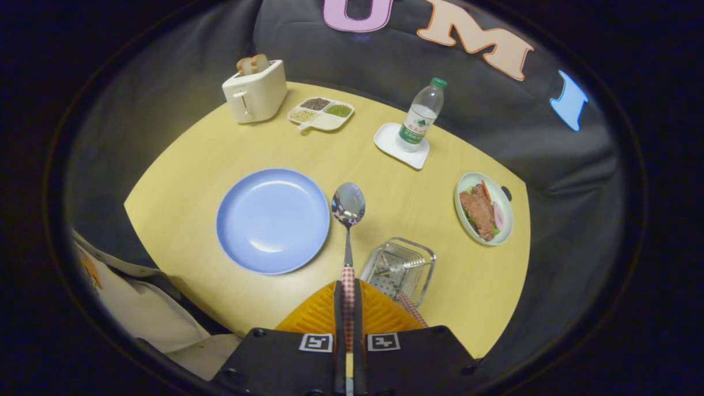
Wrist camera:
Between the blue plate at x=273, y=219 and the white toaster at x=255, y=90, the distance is 35.8cm.
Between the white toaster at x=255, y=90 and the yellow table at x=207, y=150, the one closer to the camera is the white toaster.
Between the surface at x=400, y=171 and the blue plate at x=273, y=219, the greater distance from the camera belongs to the surface at x=400, y=171.
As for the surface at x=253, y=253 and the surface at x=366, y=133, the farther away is the surface at x=366, y=133.
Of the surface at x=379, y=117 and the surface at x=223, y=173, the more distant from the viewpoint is the surface at x=379, y=117.
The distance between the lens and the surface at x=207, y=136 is 41.3cm.
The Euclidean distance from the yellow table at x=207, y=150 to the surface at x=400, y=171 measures 50.9cm.
